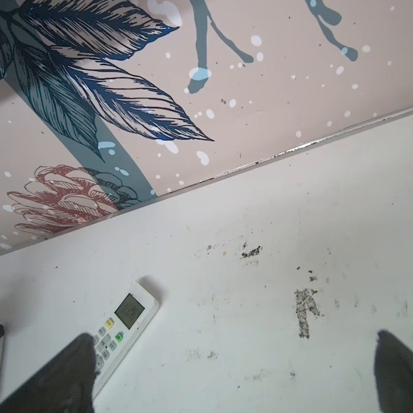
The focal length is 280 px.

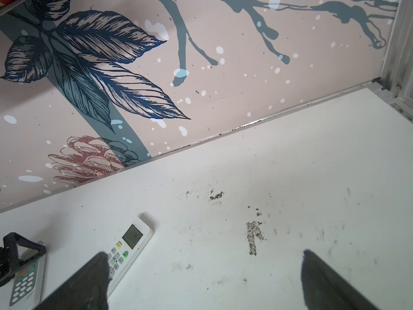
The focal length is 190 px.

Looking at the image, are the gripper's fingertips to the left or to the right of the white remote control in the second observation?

right

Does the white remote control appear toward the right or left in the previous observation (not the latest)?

left

